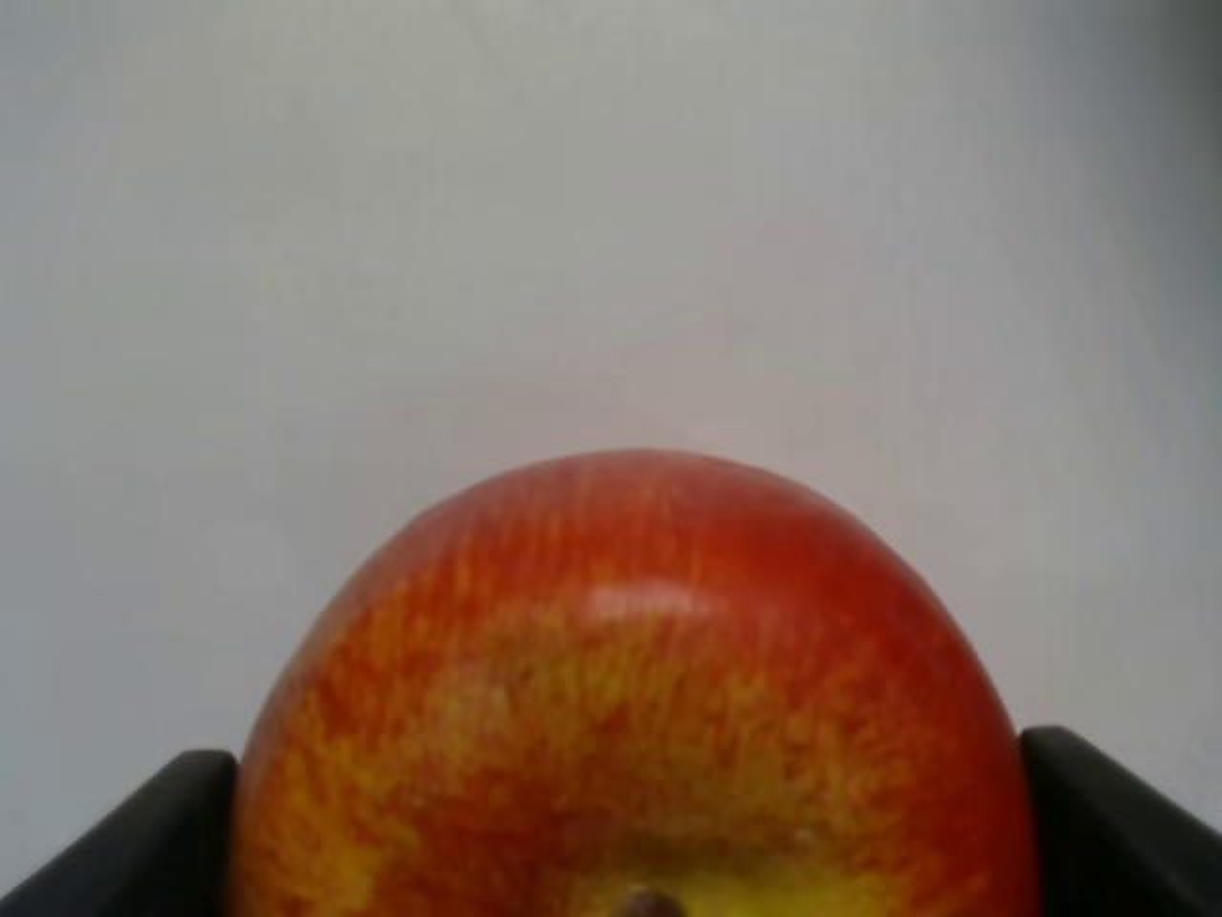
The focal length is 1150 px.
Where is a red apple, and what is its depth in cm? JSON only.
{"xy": [631, 671], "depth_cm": 9.3}
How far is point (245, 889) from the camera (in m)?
0.10
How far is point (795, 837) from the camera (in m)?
0.10
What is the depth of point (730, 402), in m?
0.16
